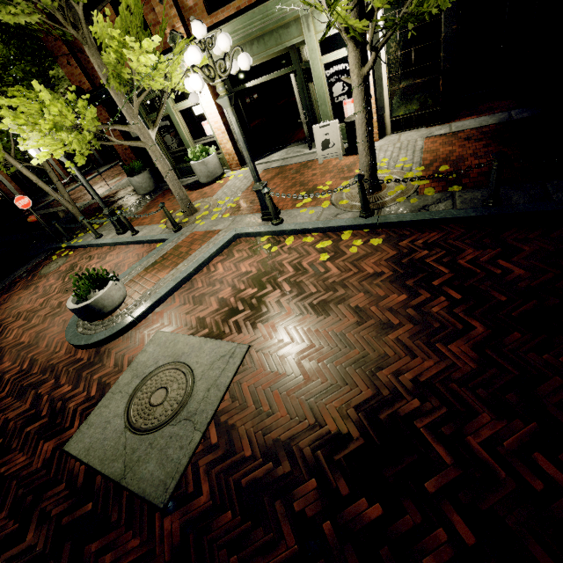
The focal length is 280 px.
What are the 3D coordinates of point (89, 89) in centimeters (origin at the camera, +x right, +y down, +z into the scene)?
(-722, -722, 1058)

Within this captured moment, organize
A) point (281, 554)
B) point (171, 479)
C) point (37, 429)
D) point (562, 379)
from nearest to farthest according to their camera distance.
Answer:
point (281, 554) → point (562, 379) → point (171, 479) → point (37, 429)

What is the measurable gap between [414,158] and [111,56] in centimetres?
655

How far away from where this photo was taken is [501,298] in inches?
136

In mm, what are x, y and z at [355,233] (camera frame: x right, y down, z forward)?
(1444, -931, 5469)

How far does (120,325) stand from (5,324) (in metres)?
4.77

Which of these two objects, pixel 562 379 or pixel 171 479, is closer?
pixel 562 379

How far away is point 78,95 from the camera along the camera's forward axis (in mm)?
10633

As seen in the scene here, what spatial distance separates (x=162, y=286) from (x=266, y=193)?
301 centimetres

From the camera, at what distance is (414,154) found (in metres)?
6.89

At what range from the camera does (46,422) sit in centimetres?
438

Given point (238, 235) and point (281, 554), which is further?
point (238, 235)

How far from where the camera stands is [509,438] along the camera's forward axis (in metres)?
2.46

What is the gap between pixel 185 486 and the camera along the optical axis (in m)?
3.03

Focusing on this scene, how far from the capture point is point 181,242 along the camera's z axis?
7516mm

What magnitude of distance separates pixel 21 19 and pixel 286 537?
8926mm

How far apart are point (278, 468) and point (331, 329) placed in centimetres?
179

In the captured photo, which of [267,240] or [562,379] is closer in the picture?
[562,379]

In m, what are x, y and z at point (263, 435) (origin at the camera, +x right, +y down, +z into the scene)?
(-0.20, 1.72, 3.16)

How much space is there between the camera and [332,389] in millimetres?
3297

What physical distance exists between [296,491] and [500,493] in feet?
5.54

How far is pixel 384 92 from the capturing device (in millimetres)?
7727

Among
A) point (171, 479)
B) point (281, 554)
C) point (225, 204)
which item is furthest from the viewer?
point (225, 204)
